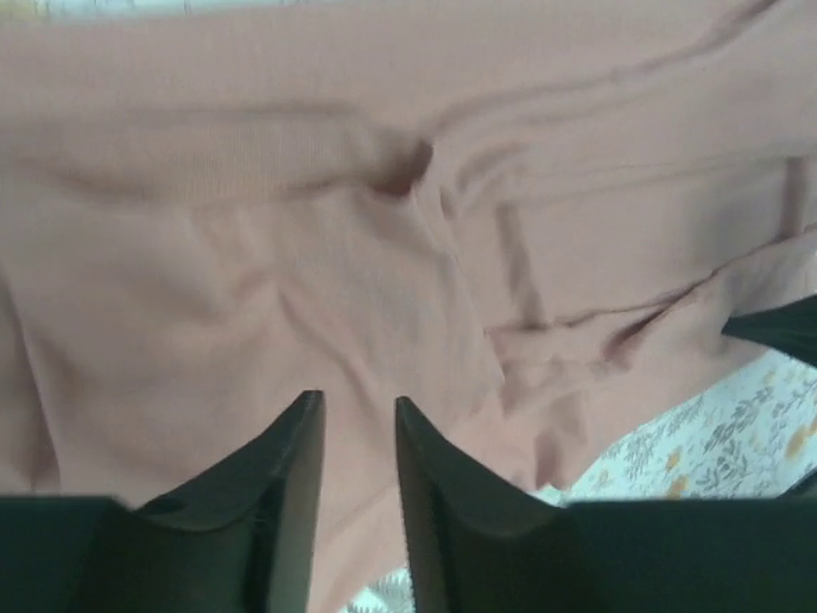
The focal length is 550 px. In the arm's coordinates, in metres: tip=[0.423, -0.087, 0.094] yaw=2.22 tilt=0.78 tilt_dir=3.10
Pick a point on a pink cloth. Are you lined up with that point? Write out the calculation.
Pink cloth: at (502, 212)
Spot straight below the gripper: (250, 333)
Gap right in the picture ~ 0.128 m
Gap up in the picture ~ 0.041 m
Picture right, in the arm's axes = (cos(yaw), sin(yaw)) = (cos(2.22), sin(2.22)) = (-0.605, 0.797)
Picture up, in the arm's axes = (-sin(yaw), cos(yaw)) = (-0.797, -0.605)
Move = gap right * picture right + gap up * picture up = 0.128 * (-0.605, 0.797) + 0.041 * (-0.797, -0.605) = (-0.110, 0.077) m
Goal = tip + move = (0.423, -0.087) + (-0.110, 0.077) = (0.313, -0.010) m
Distance to move = sqrt((-0.110)**2 + 0.077**2) = 0.134 m
Lined up (within 0.02 m)? 0.134 >= 0.02, so no
